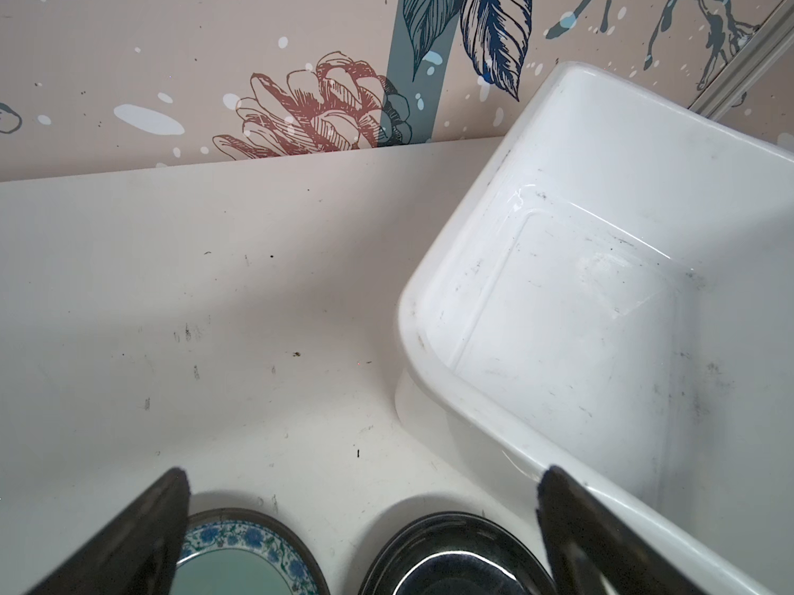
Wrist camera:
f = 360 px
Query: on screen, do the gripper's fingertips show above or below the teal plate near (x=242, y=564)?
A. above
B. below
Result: A. above
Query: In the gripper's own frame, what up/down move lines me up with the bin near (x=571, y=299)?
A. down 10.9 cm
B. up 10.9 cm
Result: A. down 10.9 cm
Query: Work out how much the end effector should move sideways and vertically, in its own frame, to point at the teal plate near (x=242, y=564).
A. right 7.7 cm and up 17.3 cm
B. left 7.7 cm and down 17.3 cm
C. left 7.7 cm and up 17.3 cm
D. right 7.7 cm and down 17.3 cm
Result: B. left 7.7 cm and down 17.3 cm
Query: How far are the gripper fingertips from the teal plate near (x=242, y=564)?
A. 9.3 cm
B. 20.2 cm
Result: B. 20.2 cm
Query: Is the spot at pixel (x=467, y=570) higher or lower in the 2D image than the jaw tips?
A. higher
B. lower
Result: B. lower
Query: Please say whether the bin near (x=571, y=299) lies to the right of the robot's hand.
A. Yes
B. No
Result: A. Yes
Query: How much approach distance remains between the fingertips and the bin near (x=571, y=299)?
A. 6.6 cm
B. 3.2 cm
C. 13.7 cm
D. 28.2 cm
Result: D. 28.2 cm
